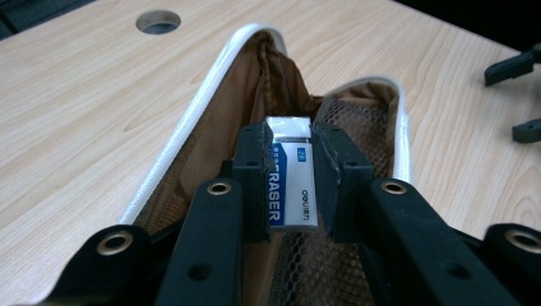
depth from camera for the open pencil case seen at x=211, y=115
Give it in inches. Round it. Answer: Depth: 5 in.
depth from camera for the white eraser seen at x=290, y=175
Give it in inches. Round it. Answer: Depth: 4 in.
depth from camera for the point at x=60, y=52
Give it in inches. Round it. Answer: Depth: 11 in.
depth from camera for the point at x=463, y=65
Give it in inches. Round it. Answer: Depth: 13 in.
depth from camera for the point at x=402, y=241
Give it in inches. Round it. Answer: Depth: 2 in.
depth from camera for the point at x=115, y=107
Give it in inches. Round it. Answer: Depth: 9 in.
